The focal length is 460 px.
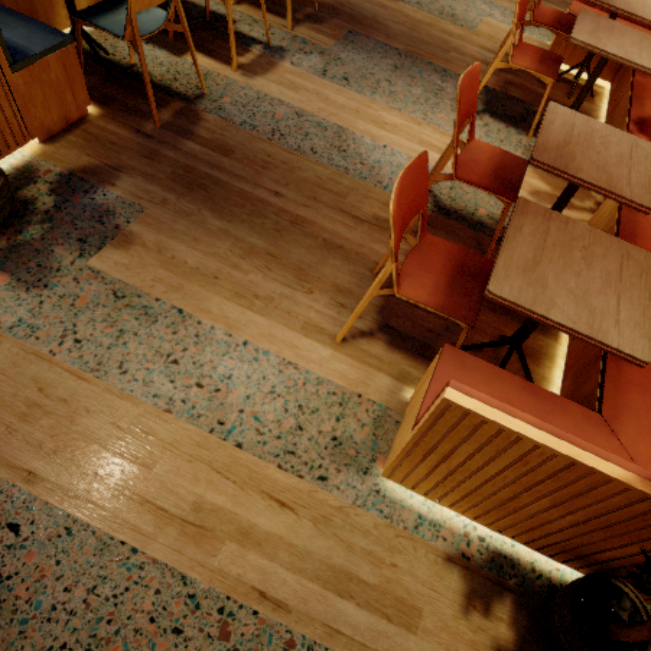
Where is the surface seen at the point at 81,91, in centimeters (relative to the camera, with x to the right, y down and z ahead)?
(-149, -143, 302)

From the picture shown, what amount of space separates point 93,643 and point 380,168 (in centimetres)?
302

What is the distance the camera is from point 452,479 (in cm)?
170

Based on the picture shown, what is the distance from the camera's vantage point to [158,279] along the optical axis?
245 centimetres

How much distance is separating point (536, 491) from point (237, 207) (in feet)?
7.28

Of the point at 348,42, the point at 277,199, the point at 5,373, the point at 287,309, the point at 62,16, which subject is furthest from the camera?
the point at 348,42

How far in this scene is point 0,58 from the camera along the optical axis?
249cm

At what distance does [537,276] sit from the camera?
1756mm

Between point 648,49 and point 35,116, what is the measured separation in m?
4.10

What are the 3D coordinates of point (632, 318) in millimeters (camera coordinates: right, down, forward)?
(1177, -24, 1704)

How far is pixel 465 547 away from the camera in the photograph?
187 centimetres

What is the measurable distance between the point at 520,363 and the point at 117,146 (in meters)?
2.74

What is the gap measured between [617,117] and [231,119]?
312 cm

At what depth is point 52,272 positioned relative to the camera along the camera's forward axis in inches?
93.6

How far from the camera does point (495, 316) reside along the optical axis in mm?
2645

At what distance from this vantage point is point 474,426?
1.39 metres

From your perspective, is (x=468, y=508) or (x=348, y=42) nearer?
(x=468, y=508)

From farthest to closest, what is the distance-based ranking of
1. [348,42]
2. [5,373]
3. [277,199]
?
[348,42] > [277,199] > [5,373]

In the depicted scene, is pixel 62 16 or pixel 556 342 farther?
pixel 62 16

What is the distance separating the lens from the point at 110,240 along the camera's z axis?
8.36 feet

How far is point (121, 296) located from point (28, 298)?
1.33 ft

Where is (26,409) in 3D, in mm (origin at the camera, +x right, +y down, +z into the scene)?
(-1226, 353, 1960)

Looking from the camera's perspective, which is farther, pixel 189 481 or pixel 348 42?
pixel 348 42
